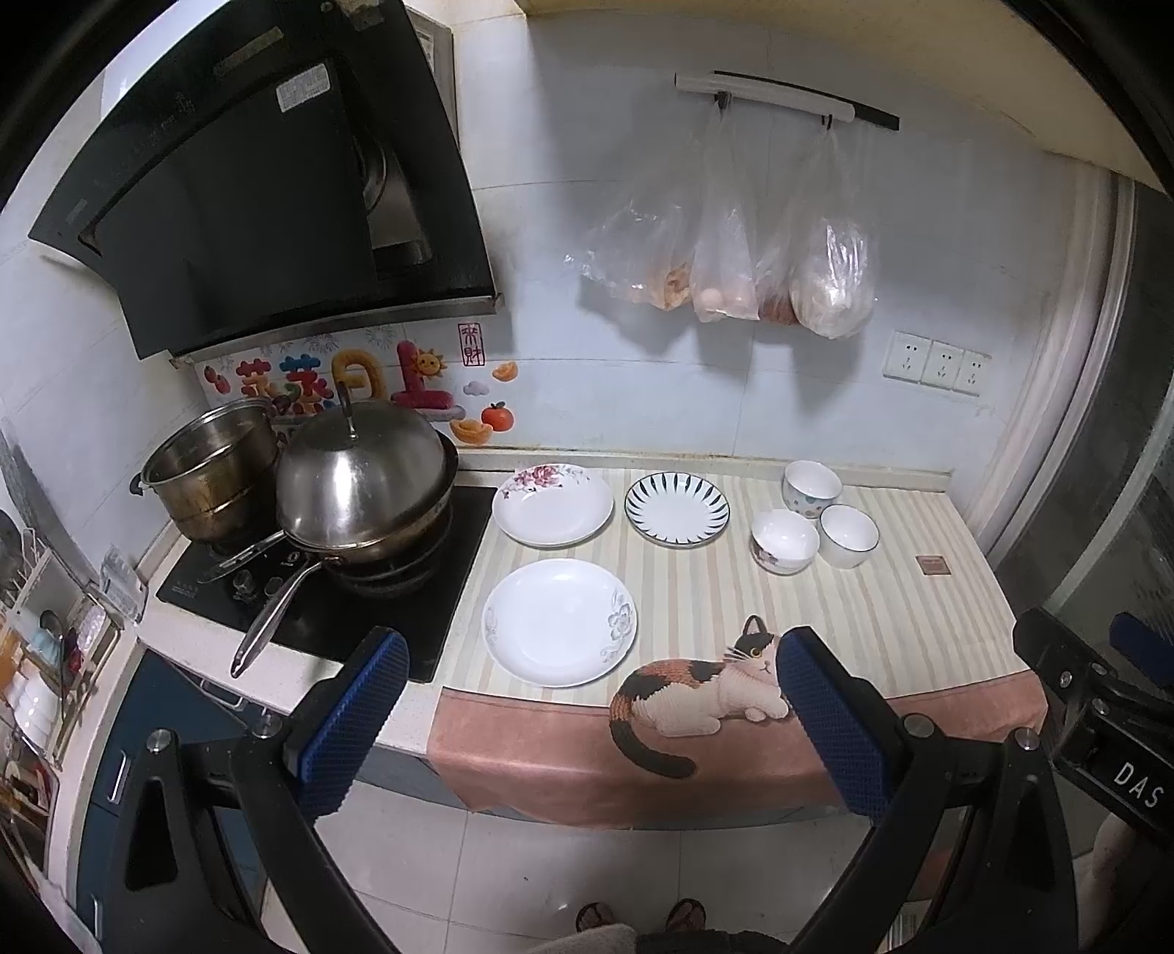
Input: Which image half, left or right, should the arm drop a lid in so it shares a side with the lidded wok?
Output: left
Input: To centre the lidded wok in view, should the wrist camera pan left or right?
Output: left
